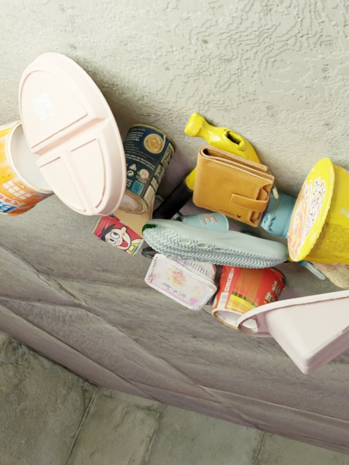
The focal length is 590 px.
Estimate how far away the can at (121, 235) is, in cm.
114.1
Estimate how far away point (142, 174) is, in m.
0.815
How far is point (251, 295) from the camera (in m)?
1.115
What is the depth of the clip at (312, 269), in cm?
101.3
